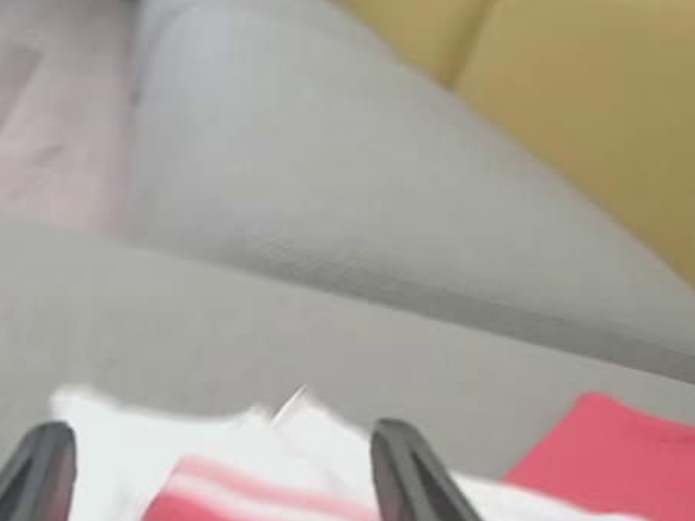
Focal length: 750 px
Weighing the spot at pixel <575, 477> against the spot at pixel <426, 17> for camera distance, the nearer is the spot at pixel <575, 477>.
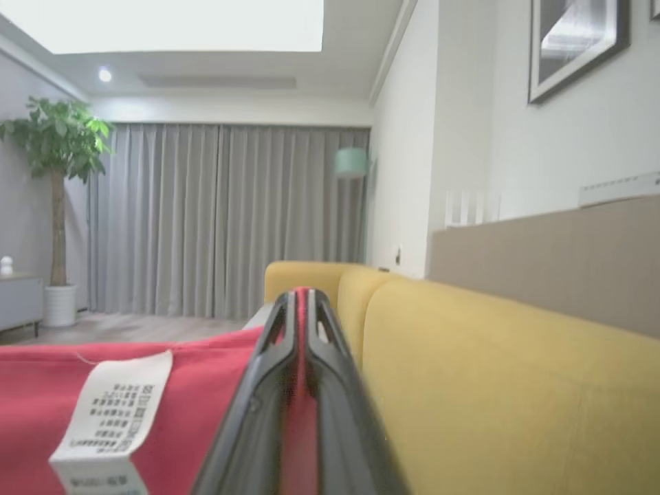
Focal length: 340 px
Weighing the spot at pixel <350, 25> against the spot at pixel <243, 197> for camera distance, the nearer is the spot at pixel <350, 25>.
